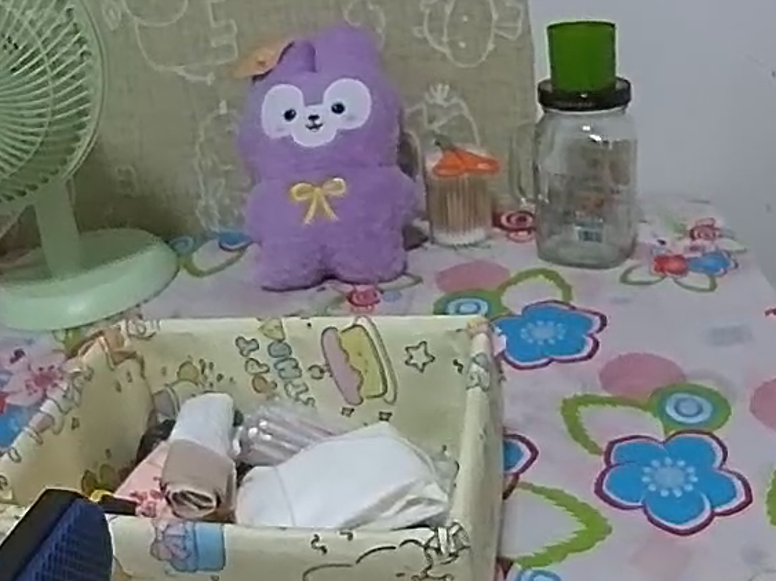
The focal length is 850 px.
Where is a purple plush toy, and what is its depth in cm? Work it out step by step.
Location: (321, 161)
Opposite edges: (244, 163), (400, 151)
Size in the image = sqrt((400 - 244)^2 + (163 - 151)^2) = 156 px
Real size: about 12.6 cm
Depth = focal length * real size / size in the image = 850 * 12.6 / 156 = 68.7 cm
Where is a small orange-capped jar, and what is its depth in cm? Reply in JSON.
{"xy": [461, 196], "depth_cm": 69.9}
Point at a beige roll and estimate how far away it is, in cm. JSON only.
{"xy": [199, 463], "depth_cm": 33.4}
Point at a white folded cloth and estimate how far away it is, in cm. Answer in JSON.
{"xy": [356, 483], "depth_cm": 32.1}
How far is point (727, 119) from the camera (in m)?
0.760
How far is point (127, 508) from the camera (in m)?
0.324
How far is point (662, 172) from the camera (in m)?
0.780
